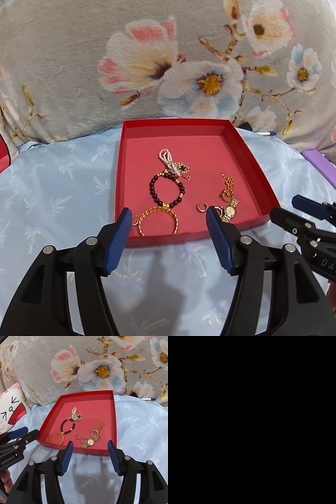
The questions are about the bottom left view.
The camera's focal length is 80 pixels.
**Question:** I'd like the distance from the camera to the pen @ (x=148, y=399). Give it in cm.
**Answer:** Its depth is about 30.2 centimetres.

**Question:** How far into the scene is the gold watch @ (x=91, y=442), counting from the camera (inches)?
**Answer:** 8.6 inches from the camera.

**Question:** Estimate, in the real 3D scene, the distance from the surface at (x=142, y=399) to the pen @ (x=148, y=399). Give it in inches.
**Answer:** The distance is about 1.4 inches.

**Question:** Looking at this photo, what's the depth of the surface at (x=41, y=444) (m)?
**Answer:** Looks like 0.259 metres.

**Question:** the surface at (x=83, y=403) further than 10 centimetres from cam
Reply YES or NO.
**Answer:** YES

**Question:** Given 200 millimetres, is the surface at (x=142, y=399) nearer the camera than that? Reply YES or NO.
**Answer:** NO

